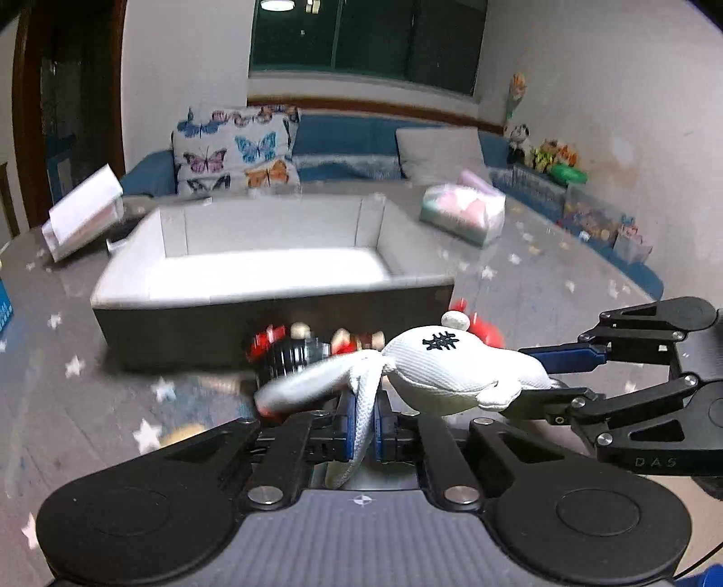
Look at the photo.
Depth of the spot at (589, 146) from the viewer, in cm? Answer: approx. 162.6 centimeters
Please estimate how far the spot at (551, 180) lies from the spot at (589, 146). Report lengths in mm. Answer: approx. 381 millimeters
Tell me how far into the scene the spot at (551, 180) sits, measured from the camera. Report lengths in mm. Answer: approx. 1831 millimeters
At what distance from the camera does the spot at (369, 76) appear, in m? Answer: approx. 2.085 meters
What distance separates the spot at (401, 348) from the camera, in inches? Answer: approx. 6.1 inches
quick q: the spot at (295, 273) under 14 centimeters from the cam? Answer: no
